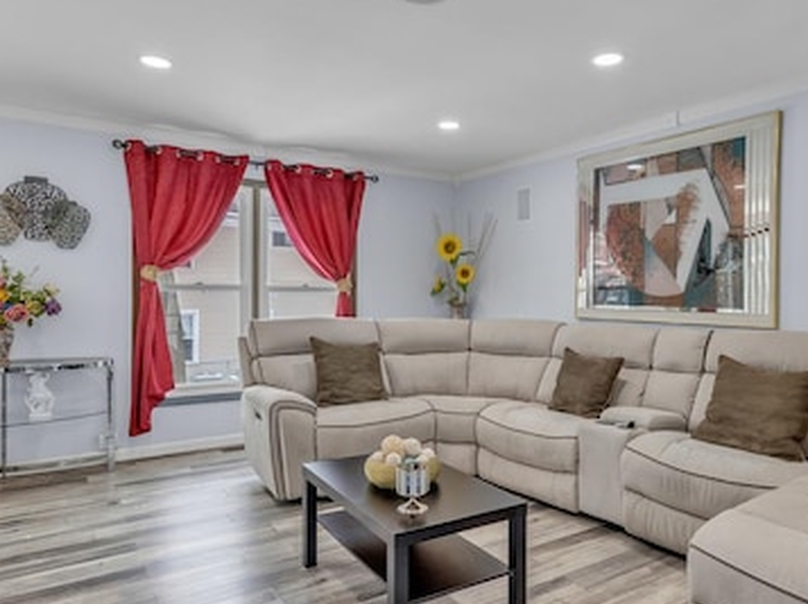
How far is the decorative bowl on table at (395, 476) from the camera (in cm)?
237.1
